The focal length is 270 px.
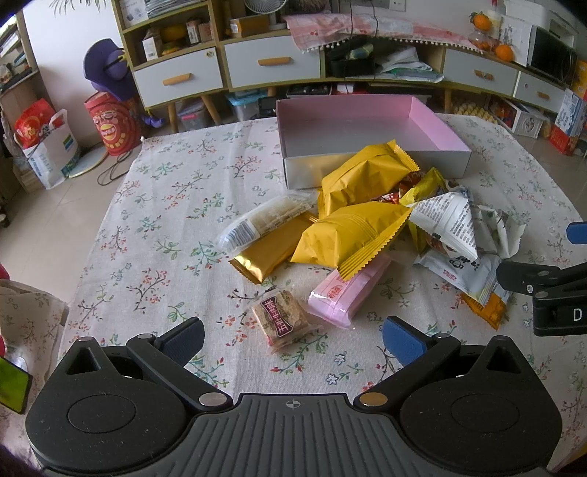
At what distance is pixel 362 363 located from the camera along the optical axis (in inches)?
7.79

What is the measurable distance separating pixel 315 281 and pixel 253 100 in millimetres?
1022

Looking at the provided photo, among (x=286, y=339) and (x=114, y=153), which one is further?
(x=114, y=153)

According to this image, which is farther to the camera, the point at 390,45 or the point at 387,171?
the point at 390,45

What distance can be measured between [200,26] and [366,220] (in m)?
1.174

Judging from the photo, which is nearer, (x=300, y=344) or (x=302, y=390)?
(x=302, y=390)

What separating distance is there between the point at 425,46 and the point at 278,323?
133.6 centimetres

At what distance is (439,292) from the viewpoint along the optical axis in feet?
0.729

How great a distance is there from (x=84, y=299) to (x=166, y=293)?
0.123m

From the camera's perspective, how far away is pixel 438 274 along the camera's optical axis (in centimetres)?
22.8

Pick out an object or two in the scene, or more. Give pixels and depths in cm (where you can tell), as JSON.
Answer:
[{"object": "pink wrapped bar", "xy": [349, 295], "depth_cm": 20.6}, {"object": "small clear-wrapped brown cake", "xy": [284, 319]}, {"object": "shallow cardboard box", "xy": [371, 128], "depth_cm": 40.9}, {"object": "floral tablecloth", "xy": [165, 205], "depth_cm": 33.7}, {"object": "clear rice-cracker pack", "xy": [264, 219]}, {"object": "flat gold wrapper", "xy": [267, 252], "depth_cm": 26.1}]

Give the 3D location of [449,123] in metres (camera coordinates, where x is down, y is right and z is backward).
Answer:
(-0.255, 0.303, -0.429)

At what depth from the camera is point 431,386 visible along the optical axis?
0.201 feet

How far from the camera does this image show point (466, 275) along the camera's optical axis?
21.0 centimetres

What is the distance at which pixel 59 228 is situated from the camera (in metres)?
0.863

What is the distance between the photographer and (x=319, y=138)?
39.4 centimetres

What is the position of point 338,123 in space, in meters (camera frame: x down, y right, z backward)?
(-0.220, 0.073, -0.421)

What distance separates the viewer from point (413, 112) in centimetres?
41.4
